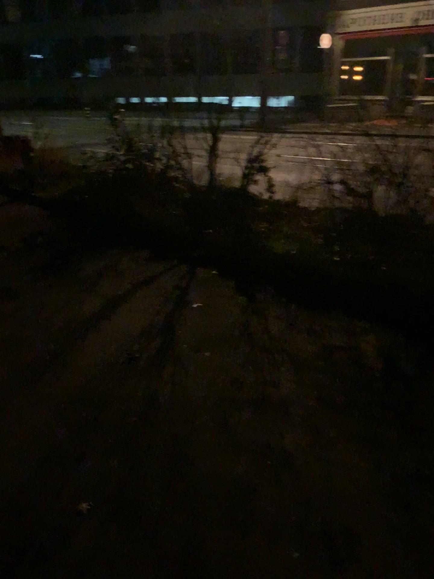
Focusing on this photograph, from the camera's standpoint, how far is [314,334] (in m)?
3.02

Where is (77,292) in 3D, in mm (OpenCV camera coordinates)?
(-1120, 69, 3848)

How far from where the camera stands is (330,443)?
207cm

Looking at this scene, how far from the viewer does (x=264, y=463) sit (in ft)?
6.45

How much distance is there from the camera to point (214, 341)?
117 inches

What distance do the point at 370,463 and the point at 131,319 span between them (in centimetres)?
190

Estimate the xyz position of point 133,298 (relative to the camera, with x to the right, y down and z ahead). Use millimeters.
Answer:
(-635, 118, 3672)

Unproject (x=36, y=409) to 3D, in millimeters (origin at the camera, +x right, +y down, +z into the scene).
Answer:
(-890, 624, 2367)

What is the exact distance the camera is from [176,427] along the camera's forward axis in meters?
2.20

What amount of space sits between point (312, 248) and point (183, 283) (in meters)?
1.08

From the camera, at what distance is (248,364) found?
2.71 m

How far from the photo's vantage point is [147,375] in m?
2.63

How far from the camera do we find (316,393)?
242 cm

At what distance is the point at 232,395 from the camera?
7.96ft
